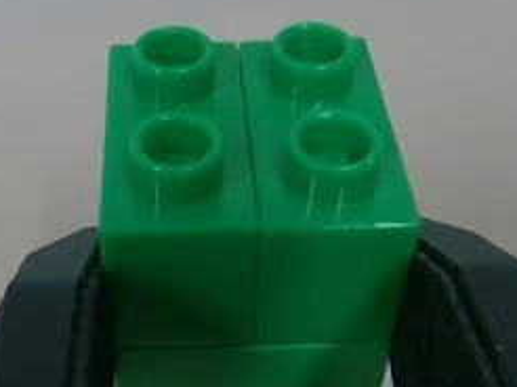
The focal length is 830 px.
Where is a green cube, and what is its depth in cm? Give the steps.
Position in the image: (263, 228)
Edge pixels: (101, 233), (420, 222)
Apparent span = √((420 - 101)² + (233 - 222)²) = 319 px
True span ≈ 3.1 cm
Depth = focal length · true span / apparent span = 830 · 3.1 / 319 = 8.1 cm
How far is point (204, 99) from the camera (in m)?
0.096
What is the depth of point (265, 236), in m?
0.082
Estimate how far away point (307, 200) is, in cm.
8.4
